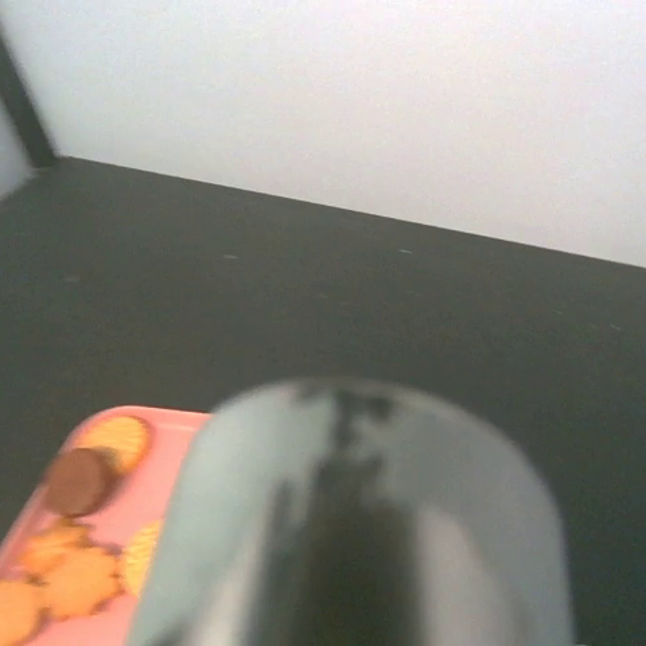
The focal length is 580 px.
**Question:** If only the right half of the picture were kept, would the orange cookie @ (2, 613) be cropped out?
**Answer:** Yes.

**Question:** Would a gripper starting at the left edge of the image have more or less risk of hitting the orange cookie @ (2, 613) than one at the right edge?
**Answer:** More.

